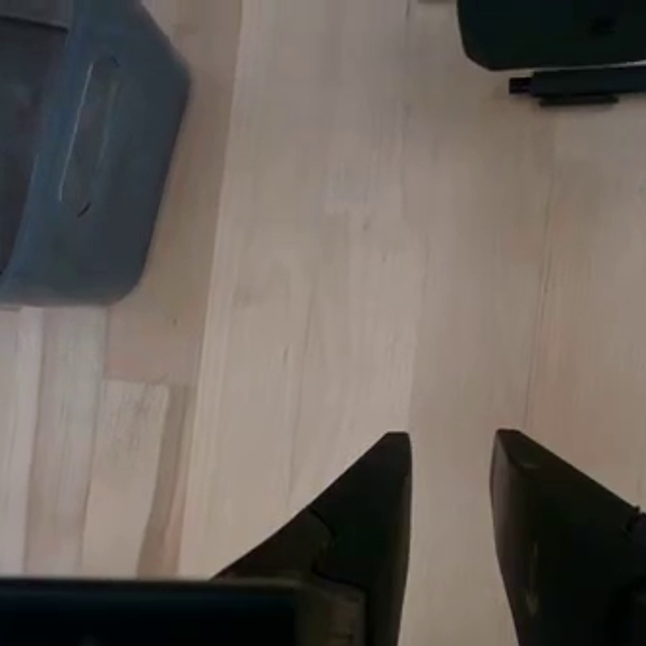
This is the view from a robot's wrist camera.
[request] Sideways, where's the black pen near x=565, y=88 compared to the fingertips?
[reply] 2.2 inches right
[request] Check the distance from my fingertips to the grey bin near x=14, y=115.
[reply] About 11.5 inches
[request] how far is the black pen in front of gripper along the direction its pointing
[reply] About 6.6 inches
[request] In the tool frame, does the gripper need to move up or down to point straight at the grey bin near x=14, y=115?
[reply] Up
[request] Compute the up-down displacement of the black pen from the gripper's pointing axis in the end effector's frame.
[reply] 2.8 inches up
